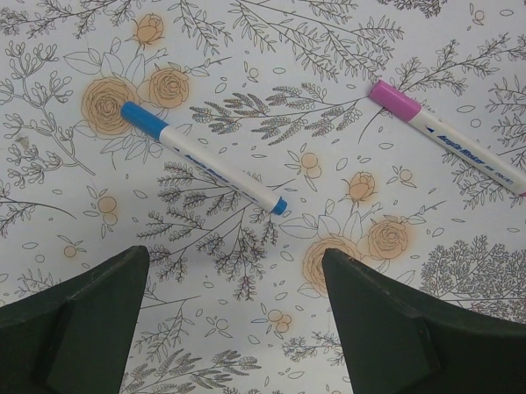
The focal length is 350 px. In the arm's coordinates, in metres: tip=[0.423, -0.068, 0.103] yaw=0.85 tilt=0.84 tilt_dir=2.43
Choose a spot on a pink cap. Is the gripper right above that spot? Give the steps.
Pink cap: at (384, 94)
Spot straight below the gripper: (238, 236)
Gap right in the picture ≈ 0.091 m
Gap up in the picture ≈ 0.090 m
Picture right, in the arm's axes = (cos(yaw), sin(yaw)) = (cos(0.85), sin(0.85)) = (0.660, 0.751)
Picture up, in the arm's axes = (-sin(yaw), cos(yaw)) = (-0.751, 0.660)
Move = gap right × picture right + gap up × picture up = 0.091 × (0.660, 0.751) + 0.090 × (-0.751, 0.660) = (-0.008, 0.128) m
Target = tip + move = (0.423, -0.068) + (-0.008, 0.128) = (0.415, 0.060) m
Distance to move = √((-0.008)² + 0.128²) = 0.128 m
Lined up (within 0.02 m)? 0.128 ≥ 0.02, so no
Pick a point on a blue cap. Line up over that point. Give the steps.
Blue cap: at (133, 113)
Spot straight below the gripper: (238, 236)
Gap right in the picture ≈ -0.067 m
Gap up in the picture ≈ 0.079 m
Picture right, in the arm's axes = (cos(yaw), sin(yaw)) = (cos(0.85), sin(0.85)) = (0.660, 0.751)
Picture up, in the arm's axes = (-sin(yaw), cos(yaw)) = (-0.751, 0.660)
Move = gap right × picture right + gap up × picture up = -0.067 × (0.660, 0.751) + 0.079 × (-0.751, 0.660) = (-0.104, 0.002) m
Target = tip + move = (0.423, -0.068) + (-0.104, 0.002) = (0.319, -0.066) m
Distance to move = √((-0.104)² + 0.002²) = 0.104 m
Lined up before the move (within 0.02 m)? 0.104 ≥ 0.02, so no
